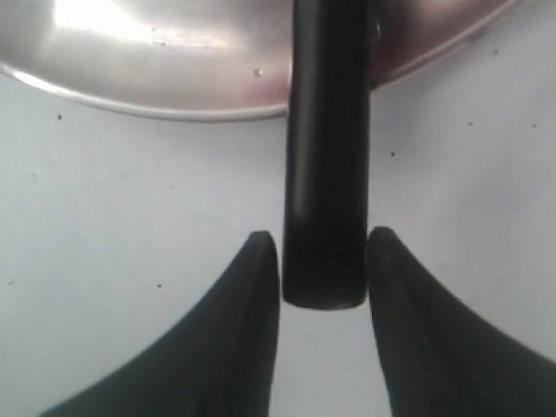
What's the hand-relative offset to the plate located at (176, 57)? 1.7 inches to the left, 2.0 inches up, 2.0 inches forward
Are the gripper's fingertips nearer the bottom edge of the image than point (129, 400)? no
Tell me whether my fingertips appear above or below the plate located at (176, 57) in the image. below
